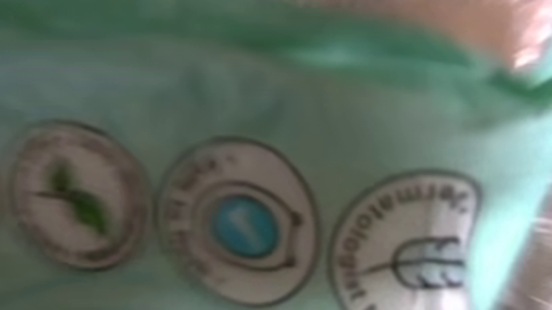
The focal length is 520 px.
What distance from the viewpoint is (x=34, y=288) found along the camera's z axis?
0.156 ft

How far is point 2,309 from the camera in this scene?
47 mm

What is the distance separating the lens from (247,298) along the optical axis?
49 mm

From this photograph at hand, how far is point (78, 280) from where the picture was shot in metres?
0.048

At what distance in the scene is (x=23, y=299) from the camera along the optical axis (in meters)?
0.047
